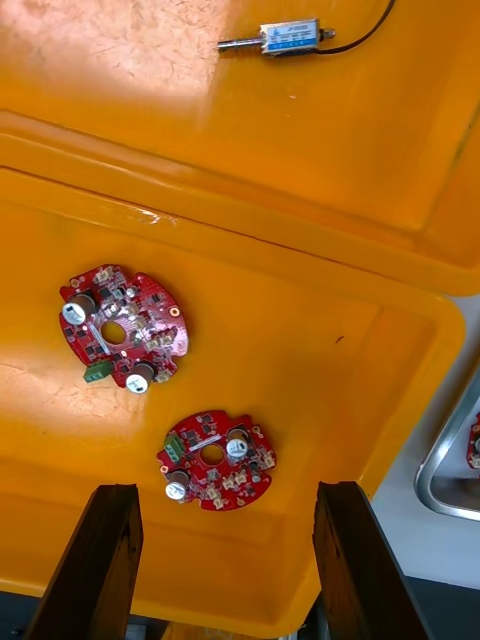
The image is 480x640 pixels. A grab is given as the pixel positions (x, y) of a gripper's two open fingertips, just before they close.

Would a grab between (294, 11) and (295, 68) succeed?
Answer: Yes

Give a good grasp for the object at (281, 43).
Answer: [[275, 3], [275, 79]]

